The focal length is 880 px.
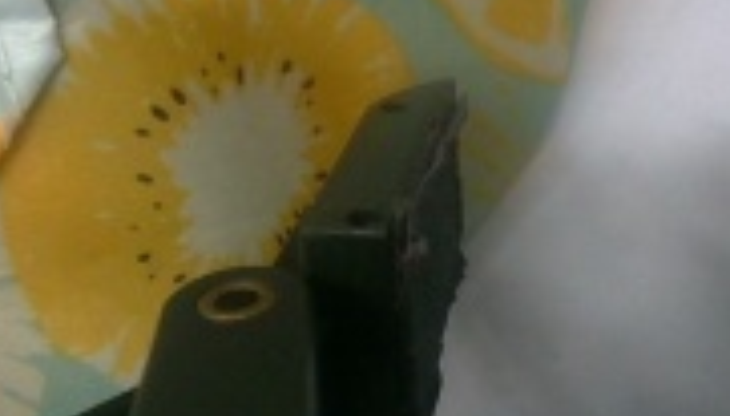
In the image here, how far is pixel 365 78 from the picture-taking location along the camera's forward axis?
10.0 centimetres

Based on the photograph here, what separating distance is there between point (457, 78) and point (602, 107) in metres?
0.030

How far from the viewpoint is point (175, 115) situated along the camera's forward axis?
0.301 feet

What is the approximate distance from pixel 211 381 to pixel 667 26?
97 millimetres

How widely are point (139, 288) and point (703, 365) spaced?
0.066 metres

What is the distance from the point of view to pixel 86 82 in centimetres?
8.9

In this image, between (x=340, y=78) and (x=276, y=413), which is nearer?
(x=276, y=413)

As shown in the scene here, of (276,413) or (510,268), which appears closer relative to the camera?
(276,413)

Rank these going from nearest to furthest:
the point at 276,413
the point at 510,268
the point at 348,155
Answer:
the point at 276,413 < the point at 348,155 < the point at 510,268

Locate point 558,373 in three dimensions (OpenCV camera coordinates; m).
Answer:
(0.024, 0.021, 0.109)

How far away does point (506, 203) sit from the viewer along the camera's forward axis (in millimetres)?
121

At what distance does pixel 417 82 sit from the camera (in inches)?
4.09

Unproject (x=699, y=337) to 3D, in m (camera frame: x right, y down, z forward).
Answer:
(0.042, 0.017, 0.107)

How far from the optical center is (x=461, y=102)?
10.4cm

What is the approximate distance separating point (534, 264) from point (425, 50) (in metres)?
0.033

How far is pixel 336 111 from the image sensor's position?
0.099 m

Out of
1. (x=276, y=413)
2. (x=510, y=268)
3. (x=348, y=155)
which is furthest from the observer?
(x=510, y=268)

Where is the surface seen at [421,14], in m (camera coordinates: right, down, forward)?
(0.007, -0.023, 0.103)

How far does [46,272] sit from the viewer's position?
0.090 m

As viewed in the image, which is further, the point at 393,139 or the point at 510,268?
the point at 510,268

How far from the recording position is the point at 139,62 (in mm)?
91
